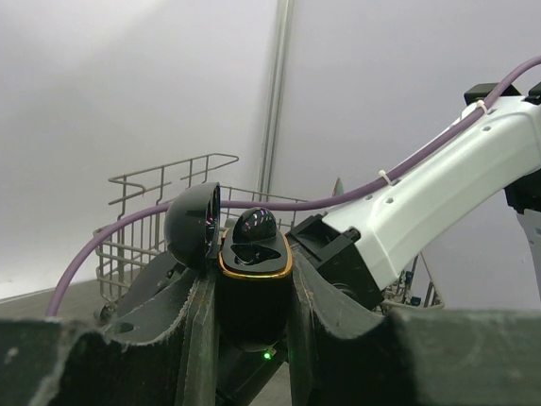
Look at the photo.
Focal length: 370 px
From where this photo was taken, how far away is pixel (x=323, y=79) in centimetres? approx. 96.1cm
depth from camera for pixel (x=65, y=57)
(Unit: centimetres) approx. 62.8cm
what is distance between pixel (x=111, y=126) and pixel (x=67, y=67)
(Unit: centimetres) approx. 12.6cm
Which is at a greater distance from the camera, pixel (x=206, y=329) or pixel (x=234, y=181)? pixel (x=234, y=181)
Which is closest to the camera between pixel (x=261, y=84) and pixel (x=111, y=126)? pixel (x=111, y=126)
What distance is pixel (x=67, y=67) from the camera at in centimetres? approx. 63.3cm
